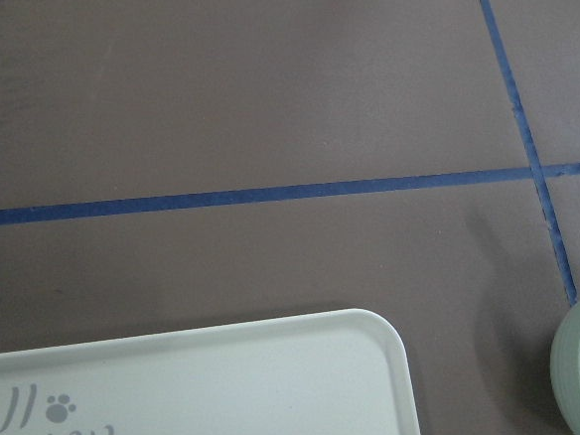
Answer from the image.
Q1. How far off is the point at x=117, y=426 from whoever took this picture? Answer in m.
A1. about 0.269 m

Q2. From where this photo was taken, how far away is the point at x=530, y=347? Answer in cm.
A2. about 33.5 cm

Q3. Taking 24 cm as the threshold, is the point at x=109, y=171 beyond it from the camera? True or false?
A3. true

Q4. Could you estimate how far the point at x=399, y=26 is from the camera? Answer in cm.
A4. about 38.6 cm

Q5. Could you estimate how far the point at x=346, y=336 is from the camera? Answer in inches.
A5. about 12.2 in

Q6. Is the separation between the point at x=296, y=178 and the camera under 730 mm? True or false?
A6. true

